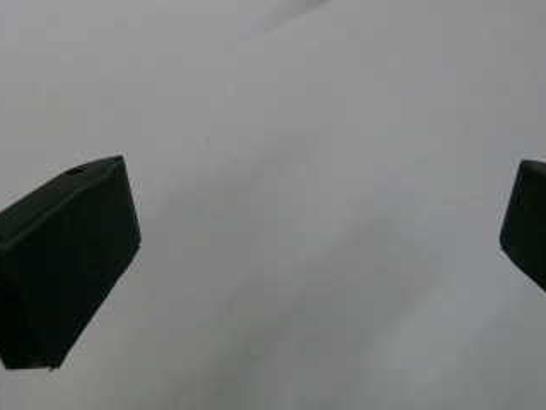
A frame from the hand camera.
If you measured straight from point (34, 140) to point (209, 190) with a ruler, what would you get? 10.8 cm.
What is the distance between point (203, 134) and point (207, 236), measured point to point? 6.6 cm.
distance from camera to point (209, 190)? 19.5 cm.
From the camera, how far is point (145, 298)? 16.7 cm.
